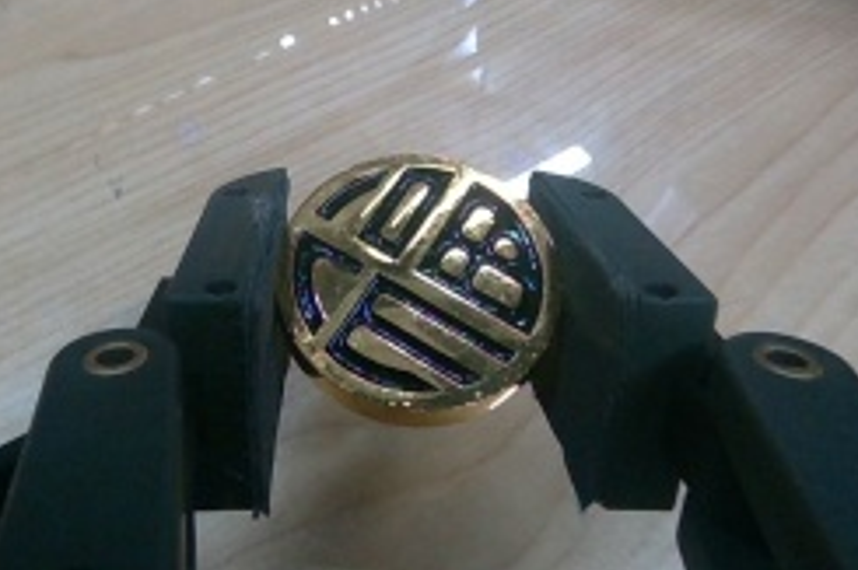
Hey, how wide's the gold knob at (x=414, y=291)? 0.03 m.
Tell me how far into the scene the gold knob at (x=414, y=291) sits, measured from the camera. 0.09 m.
